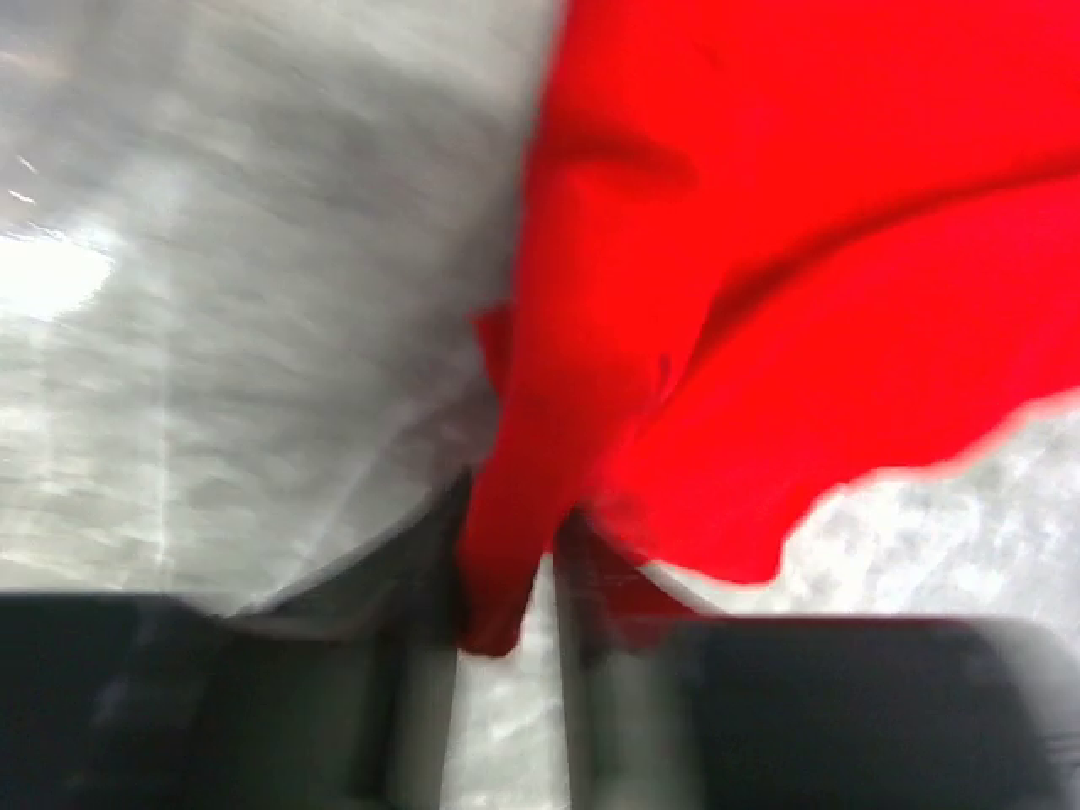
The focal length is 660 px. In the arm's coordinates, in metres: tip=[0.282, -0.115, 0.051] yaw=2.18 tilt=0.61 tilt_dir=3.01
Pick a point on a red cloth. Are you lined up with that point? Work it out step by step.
Red cloth: at (800, 253)
Spot straight below the gripper: (452, 412)
Offset right in the image ≈ 0.108 m
Offset up in the image ≈ 0.037 m
Image right, in the arm's axes = (cos(yaw), sin(yaw)) = (cos(2.18), sin(2.18)) = (-0.572, 0.820)
Image up, in the arm's axes = (-sin(yaw), cos(yaw)) = (-0.820, -0.572)
Move = offset right · image right + offset up · image up = 0.108 · (-0.572, 0.820) + 0.037 · (-0.820, -0.572) = (-0.092, 0.067) m
Target = tip + move = (0.282, -0.115) + (-0.092, 0.067) = (0.190, -0.048) m
Distance to move = √((-0.092)² + 0.067²) = 0.114 m
Lined up (within 0.02 m)? 0.114 ≥ 0.02, so no
